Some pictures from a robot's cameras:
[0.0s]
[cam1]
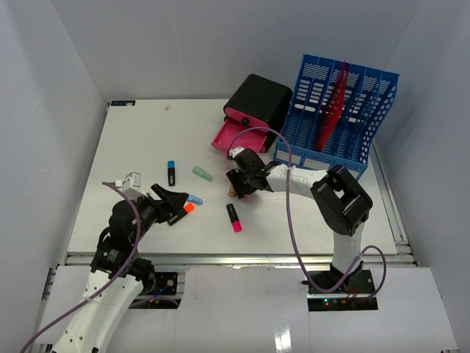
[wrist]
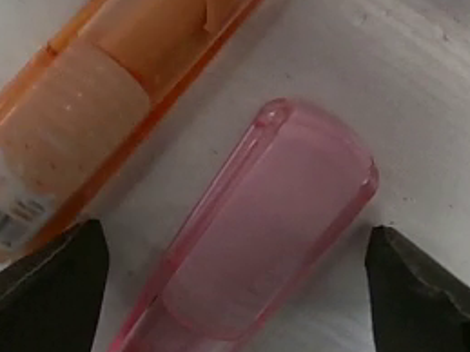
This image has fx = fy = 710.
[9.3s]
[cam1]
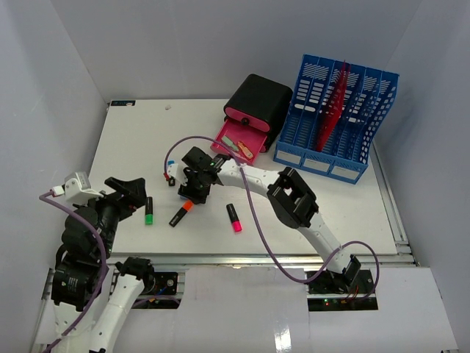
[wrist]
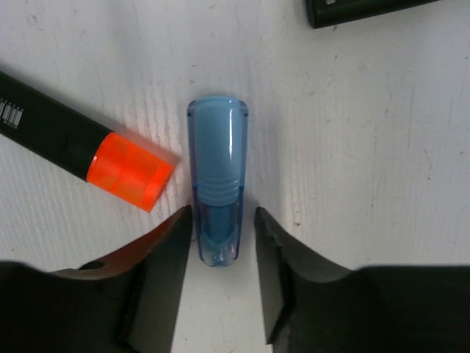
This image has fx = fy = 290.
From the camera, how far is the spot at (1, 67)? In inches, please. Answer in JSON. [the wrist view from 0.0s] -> {"answer_in": 5.5}
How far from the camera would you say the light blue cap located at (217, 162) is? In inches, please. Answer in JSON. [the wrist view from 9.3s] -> {"answer_in": 4.9}
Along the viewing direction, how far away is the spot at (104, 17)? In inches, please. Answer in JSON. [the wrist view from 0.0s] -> {"answer_in": 4.9}
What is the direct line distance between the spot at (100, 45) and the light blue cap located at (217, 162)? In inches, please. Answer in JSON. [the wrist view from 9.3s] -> {"answer_in": 2.9}
